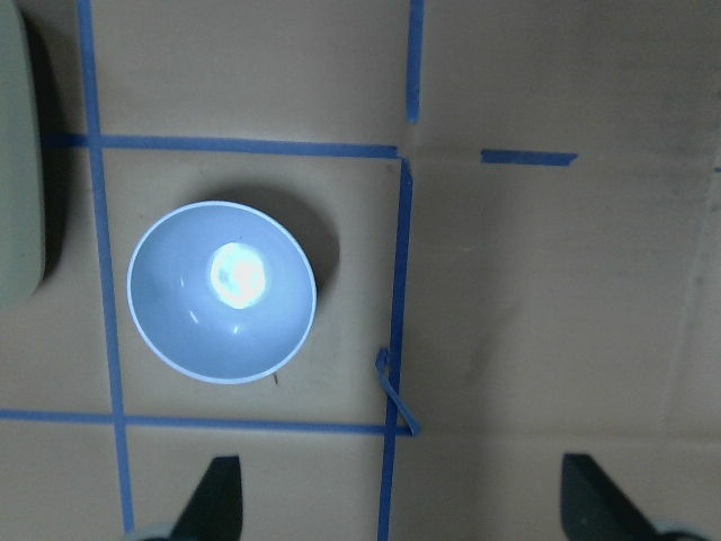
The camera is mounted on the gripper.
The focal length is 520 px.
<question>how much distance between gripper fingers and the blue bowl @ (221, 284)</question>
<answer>Around 30.0 centimeters.</answer>
